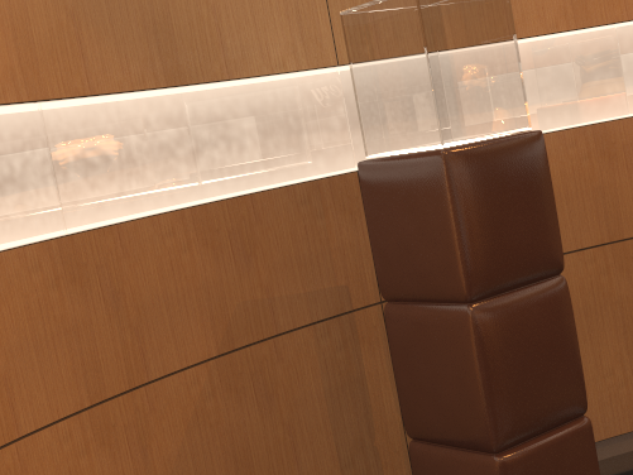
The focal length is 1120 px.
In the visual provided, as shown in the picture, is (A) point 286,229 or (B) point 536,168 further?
(A) point 286,229

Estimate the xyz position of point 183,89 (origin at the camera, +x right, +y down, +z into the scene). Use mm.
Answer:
(-445, -501, 3809)

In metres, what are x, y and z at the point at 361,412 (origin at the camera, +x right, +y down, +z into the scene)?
(0.17, 0.66, 4.25)

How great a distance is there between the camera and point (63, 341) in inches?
131

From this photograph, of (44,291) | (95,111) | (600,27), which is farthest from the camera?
(600,27)

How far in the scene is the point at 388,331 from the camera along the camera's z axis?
3813 mm

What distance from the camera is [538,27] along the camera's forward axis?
182 inches

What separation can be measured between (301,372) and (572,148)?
1.55m

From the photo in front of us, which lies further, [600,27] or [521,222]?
[600,27]

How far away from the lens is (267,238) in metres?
4.01

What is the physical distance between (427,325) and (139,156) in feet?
3.54

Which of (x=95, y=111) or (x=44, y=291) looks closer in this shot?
(x=44, y=291)

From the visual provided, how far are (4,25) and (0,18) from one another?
0.08 ft

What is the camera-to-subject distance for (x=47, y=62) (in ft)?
11.1

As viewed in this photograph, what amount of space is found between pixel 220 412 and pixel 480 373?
0.92 meters

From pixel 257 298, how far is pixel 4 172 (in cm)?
108

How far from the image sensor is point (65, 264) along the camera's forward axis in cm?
337

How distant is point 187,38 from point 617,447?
2.59 meters

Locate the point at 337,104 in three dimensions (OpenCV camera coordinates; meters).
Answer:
(0.08, -0.50, 4.24)

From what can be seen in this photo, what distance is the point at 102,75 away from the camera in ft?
11.7

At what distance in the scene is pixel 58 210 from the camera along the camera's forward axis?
133 inches

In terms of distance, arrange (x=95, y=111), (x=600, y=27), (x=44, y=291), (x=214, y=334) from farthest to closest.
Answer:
1. (x=600, y=27)
2. (x=214, y=334)
3. (x=95, y=111)
4. (x=44, y=291)

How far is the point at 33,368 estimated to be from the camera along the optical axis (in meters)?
3.23
